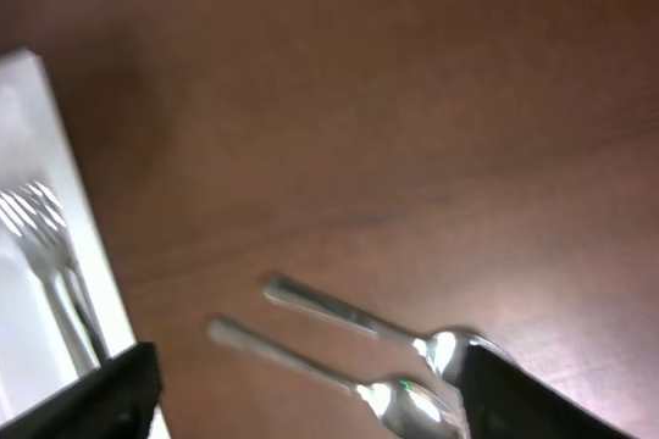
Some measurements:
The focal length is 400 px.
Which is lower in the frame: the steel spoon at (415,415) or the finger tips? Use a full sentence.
In the frame, the steel spoon at (415,415) appears lower than the finger tips.
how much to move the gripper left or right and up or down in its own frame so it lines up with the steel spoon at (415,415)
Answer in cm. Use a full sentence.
In the tool frame, pointing the fingers straight at the steel spoon at (415,415) calls for a shift of 7.9 centimeters right and 17.8 centimeters down.
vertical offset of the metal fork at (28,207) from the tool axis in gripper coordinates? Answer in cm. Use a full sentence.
In the gripper frame, the vertical correction needed to align with the metal fork at (28,207) is 4.2 centimeters down.
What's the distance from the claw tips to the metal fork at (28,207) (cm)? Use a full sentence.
The gap from the gripper tips to the metal fork at (28,207) is around 28.4 centimeters.
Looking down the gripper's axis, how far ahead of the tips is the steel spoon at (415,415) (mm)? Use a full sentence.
Measured along the approach axis, the fingertips are short of the steel spoon at (415,415) by 130 millimeters.
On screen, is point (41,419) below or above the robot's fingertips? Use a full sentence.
Point (41,419) appears below the robot's fingertips in the picture.
